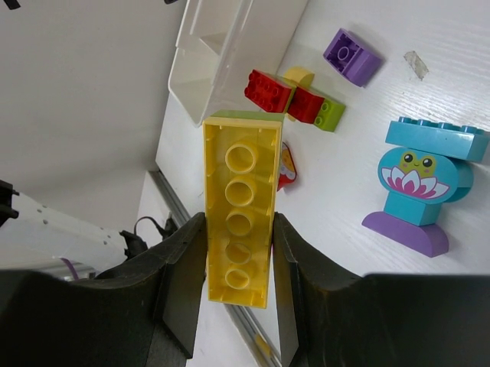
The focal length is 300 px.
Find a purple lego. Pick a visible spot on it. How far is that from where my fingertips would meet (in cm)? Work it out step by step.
Where the fingertips would meet: at (239, 219), depth ≈ 14.9 cm
Purple lego: at (347, 53), depth ≈ 29.7 cm
Ahead = object depth - fingertip depth = 29.7 - 14.9 = 14.8 cm
Right of the fingertips ≈ 10.2 cm
Down from the fingertips ≈ -14.6 cm
Distance = √(ahead² + right² + down²) = √(14.8² + 10.2² + (-14.6)²) = 23.2 cm
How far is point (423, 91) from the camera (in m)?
0.261
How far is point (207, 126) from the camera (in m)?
0.122
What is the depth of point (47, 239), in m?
0.434
